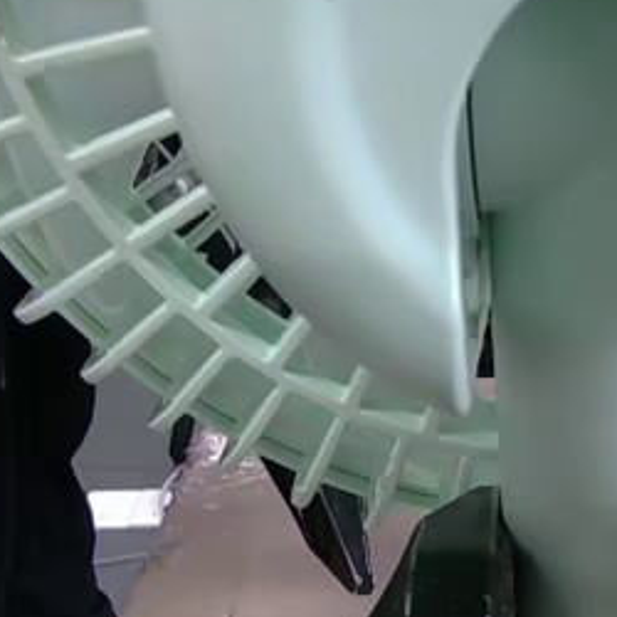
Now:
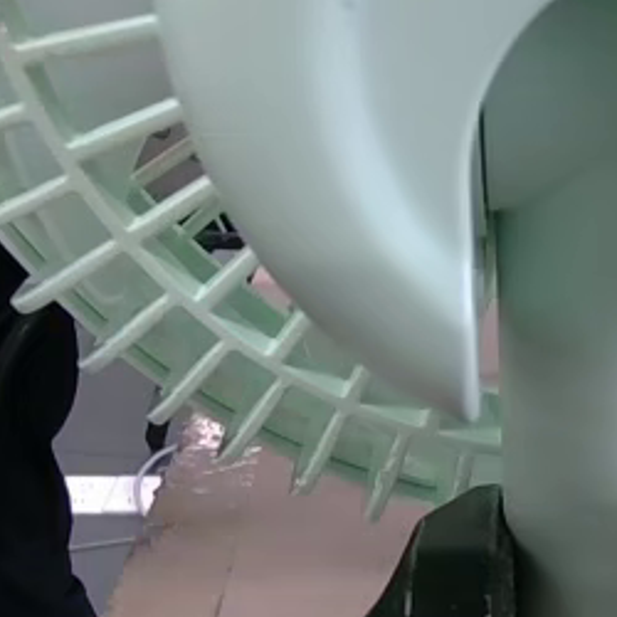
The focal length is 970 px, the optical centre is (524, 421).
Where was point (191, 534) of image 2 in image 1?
[201, 550]
